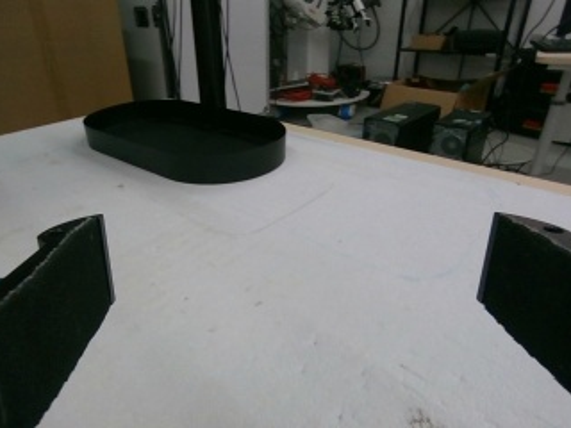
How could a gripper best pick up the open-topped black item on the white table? Pinch its thin side wall from above.
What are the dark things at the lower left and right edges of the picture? They are the two jaws of the gripper.
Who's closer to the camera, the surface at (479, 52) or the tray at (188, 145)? The tray at (188, 145).
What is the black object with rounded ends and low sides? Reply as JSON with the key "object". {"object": "tray"}
